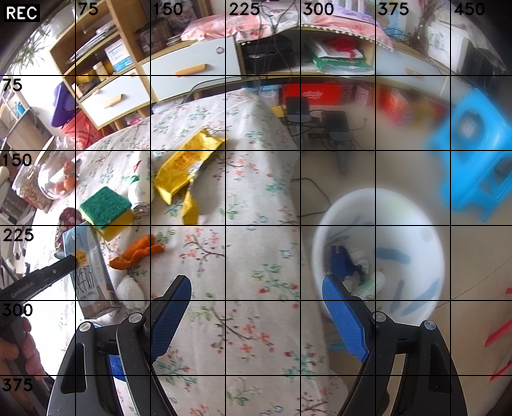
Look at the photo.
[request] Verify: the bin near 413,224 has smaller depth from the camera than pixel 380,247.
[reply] yes
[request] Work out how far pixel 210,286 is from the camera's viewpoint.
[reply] about 19 centimetres
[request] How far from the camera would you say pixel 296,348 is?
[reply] about 16 centimetres
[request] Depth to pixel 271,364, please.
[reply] about 15 centimetres
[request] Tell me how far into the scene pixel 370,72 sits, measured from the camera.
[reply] about 52 centimetres
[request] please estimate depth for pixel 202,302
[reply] about 18 centimetres
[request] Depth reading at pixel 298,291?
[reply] about 18 centimetres
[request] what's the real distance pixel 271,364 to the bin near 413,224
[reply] about 26 centimetres
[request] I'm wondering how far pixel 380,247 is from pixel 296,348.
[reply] about 26 centimetres
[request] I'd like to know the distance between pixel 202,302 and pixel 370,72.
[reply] about 92 centimetres
